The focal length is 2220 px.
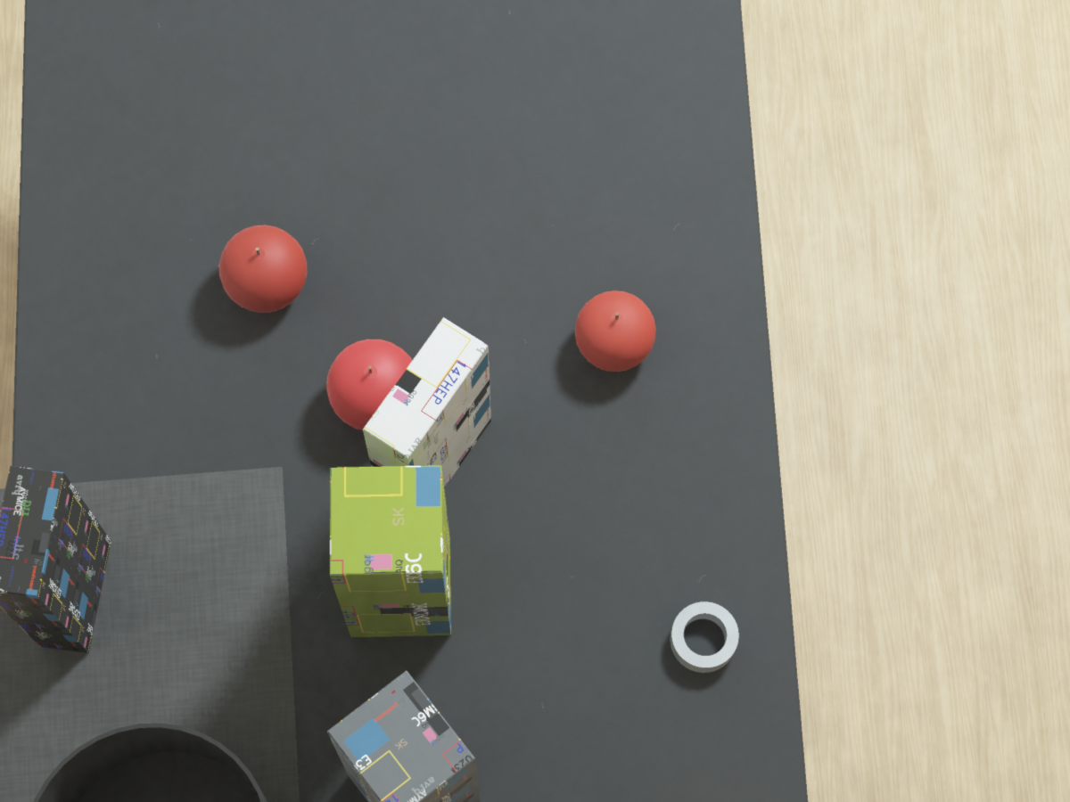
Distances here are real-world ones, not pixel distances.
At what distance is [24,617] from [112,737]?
10.3 centimetres

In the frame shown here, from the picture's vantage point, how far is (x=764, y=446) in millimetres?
1692

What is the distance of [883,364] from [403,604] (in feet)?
3.097

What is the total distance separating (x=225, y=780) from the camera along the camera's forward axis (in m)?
1.605

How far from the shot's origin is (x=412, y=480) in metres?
1.477

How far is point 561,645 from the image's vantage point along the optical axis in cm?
164.3

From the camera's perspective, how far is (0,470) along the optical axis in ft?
7.561

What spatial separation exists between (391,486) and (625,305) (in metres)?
0.284

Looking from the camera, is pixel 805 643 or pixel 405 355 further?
pixel 805 643

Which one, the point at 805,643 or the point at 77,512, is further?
the point at 805,643

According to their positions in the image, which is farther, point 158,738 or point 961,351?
point 961,351

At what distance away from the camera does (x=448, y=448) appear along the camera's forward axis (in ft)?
5.273

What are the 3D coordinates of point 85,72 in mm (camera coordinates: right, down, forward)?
(-362, -264, 1785)

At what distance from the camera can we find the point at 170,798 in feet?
5.252

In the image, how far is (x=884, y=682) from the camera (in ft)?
7.357

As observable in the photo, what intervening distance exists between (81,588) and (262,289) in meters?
0.263

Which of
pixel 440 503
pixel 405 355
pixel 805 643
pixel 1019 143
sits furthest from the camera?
pixel 1019 143

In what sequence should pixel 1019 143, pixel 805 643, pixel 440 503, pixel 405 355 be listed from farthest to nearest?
pixel 1019 143, pixel 805 643, pixel 405 355, pixel 440 503

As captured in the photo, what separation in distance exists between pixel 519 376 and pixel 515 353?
0.019m

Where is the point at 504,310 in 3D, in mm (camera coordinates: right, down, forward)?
(-24, -70, 1724)

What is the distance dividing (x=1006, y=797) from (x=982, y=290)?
54.0cm

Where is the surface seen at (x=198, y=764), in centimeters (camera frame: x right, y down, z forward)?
(-24.4, 26.3, 160.9)

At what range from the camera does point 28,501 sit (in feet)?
4.862
